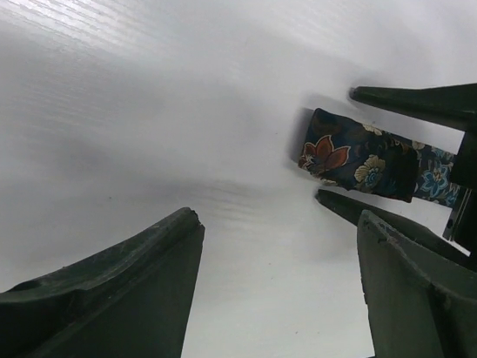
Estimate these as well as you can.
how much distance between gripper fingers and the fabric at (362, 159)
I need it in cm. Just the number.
7.7
